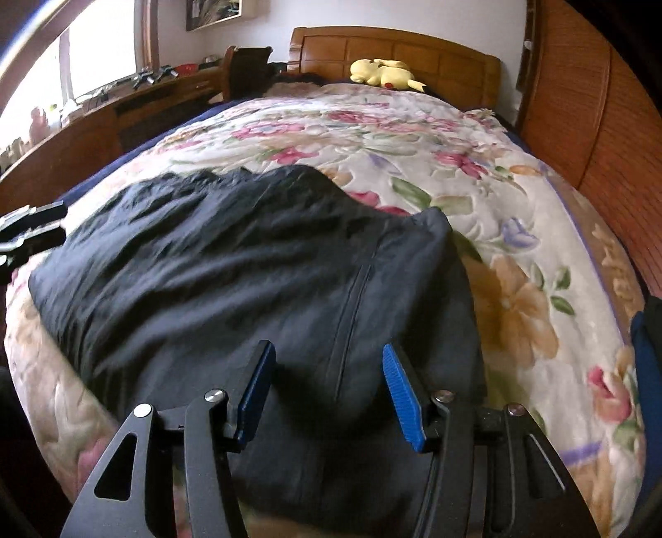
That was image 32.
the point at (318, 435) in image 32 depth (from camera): 4.3 inches
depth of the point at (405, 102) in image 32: 42.8 inches
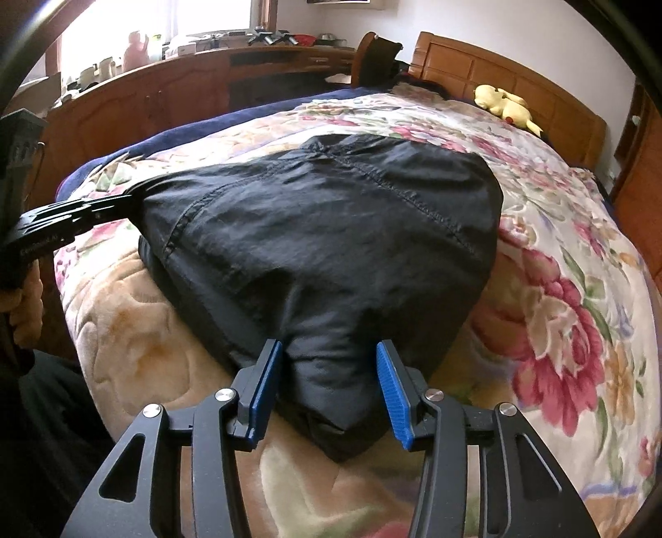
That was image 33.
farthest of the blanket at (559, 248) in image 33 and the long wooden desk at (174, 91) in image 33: The long wooden desk
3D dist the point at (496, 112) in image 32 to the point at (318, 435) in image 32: 69.5 inches
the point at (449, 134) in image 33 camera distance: 28.9 inches
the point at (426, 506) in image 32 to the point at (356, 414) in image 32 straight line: 2.8 inches
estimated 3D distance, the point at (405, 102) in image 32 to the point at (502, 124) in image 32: 22.1 inches
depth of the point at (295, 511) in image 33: 4.8 inches
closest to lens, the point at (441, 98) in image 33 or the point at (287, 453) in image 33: The point at (287, 453) in image 33
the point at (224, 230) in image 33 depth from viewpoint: 6.1 inches
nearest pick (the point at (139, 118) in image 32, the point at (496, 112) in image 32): The point at (139, 118) in image 32
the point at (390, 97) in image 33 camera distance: 38.3 inches
